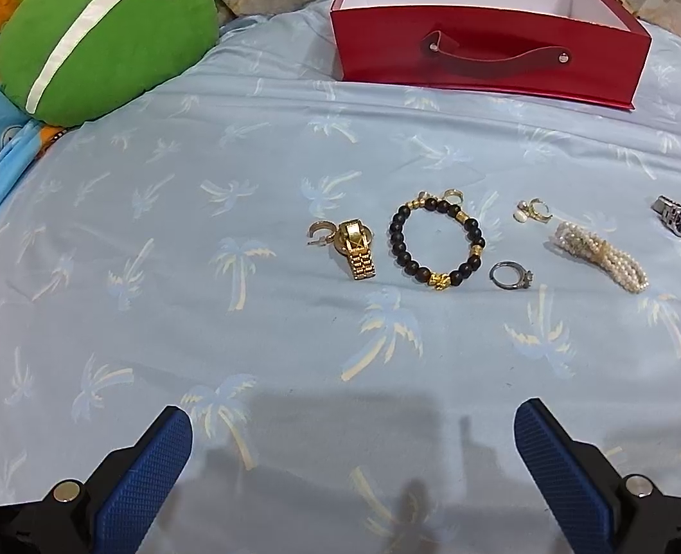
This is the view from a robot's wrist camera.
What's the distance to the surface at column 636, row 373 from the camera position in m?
0.162 m
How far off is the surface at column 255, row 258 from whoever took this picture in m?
0.245 m
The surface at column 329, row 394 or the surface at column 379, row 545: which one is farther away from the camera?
the surface at column 329, row 394
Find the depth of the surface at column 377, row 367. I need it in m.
0.189 m
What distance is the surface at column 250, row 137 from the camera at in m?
0.336 m
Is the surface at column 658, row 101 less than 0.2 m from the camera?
no
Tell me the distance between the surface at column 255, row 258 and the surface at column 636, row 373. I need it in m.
0.235 m
